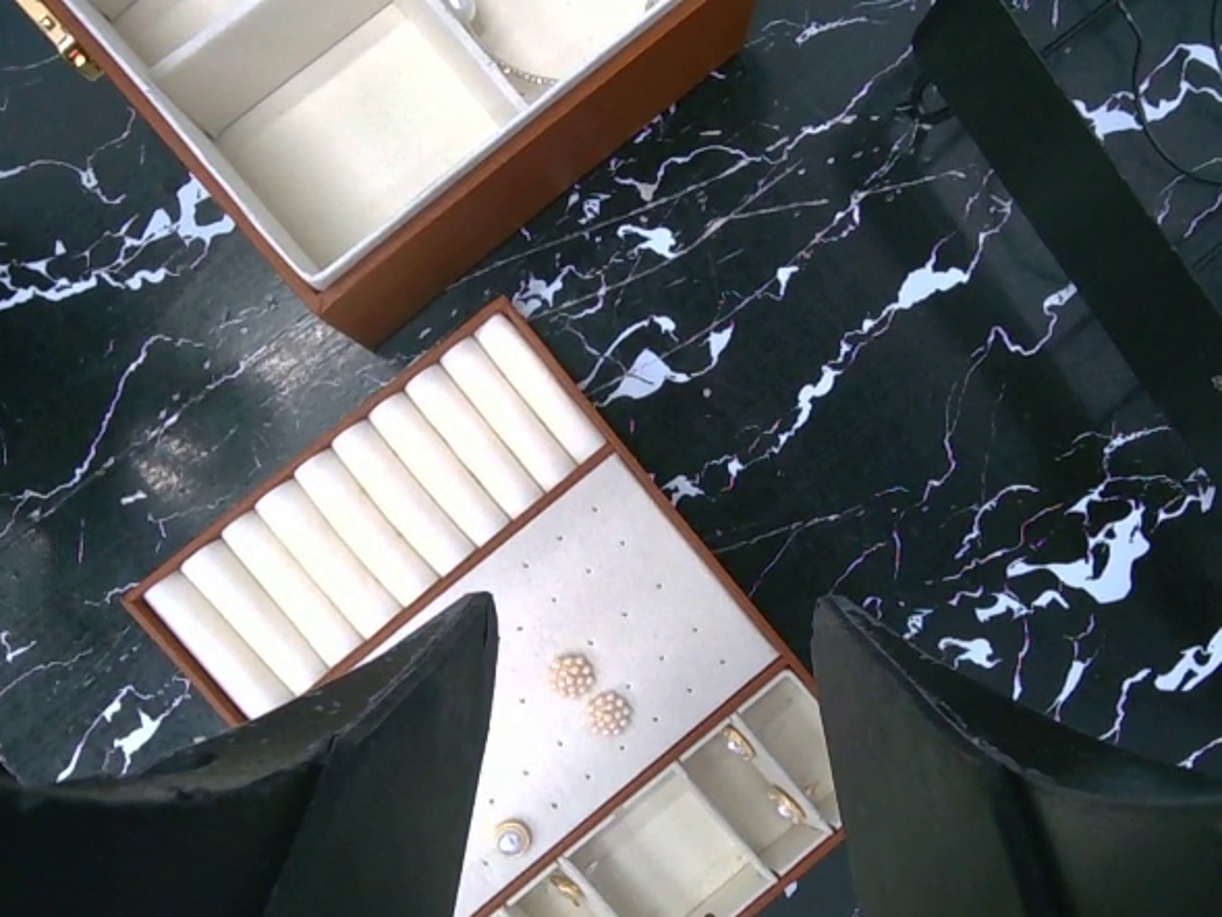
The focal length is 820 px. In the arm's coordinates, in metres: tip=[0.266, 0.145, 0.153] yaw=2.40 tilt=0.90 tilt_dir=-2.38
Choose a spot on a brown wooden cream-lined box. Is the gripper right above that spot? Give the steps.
Brown wooden cream-lined box: pixel (623, 849)
Going straight down, the gripper lands at: (623, 576)
Error right in the image ≈ 0.000 m
Error up in the image ≈ -0.096 m
Image right, in the arm's axes = (cos(yaw), sin(yaw)) = (cos(2.40), sin(2.40)) = (-0.737, 0.675)
Image up, in the arm's axes = (-sin(yaw), cos(yaw)) = (-0.675, -0.737)
Move = error right * image right + error up * image up = 0.000 * (-0.737, 0.675) + (-0.096) * (-0.675, -0.737) = (0.065, 0.071) m
Target = tip + move = (0.266, 0.145) + (0.065, 0.071) = (0.331, 0.216) m
Distance to move = sqrt(0.065^2 + 0.071^2) = 0.096 m
Lined up (within 0.02 m)? 0.096 >= 0.02, so no
